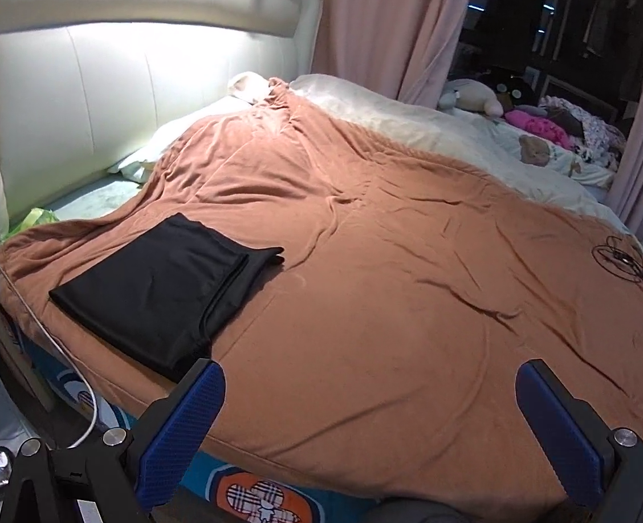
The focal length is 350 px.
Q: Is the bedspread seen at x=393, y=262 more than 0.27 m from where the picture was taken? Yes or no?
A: Yes.
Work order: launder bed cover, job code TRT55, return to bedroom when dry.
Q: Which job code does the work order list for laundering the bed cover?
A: TRT55
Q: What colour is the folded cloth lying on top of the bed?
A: The folded cloth is black.
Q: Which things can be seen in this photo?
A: There is a bed with a headboard and a large cover, a folded cloth, cables, curtains, a soft toy, a pile of clothes and two gripper fingers.
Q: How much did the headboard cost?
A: Can't tell from the photo
